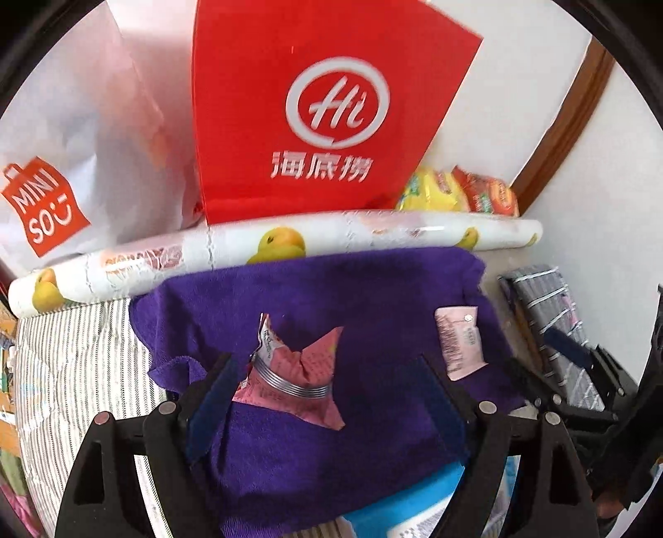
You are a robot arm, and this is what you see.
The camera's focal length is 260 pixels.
Operator: Depth to the spot at <148, 237>, please. Give it in m.
Robot: It's about 0.193 metres away.
Operator: Where along the depth axis is the spot at <366, 411>, counting from the camera in m?
Robot: 0.198 metres.
Operator: Where along the depth axis is the spot at <420, 190>, counting from the camera in m?
Robot: Somewhere near 0.320 metres.
